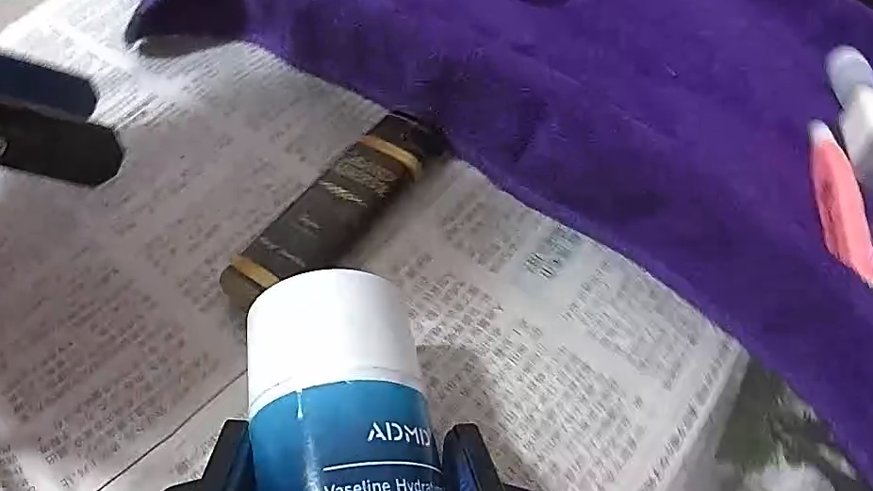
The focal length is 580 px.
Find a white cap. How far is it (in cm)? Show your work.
Location: (321, 327)
Endpoints: (247, 349), (408, 324)
Apparent size = sqrt((408 - 247)**2 + (349 - 324)**2) = 163 px
Real size ~ 3.2 cm
Distance from the camera = focal length * real size / apparent size = 580 * 3.2 / 163 = 11.4 cm
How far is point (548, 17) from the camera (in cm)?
21.2
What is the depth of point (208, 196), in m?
0.177
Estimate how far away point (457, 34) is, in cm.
15.2
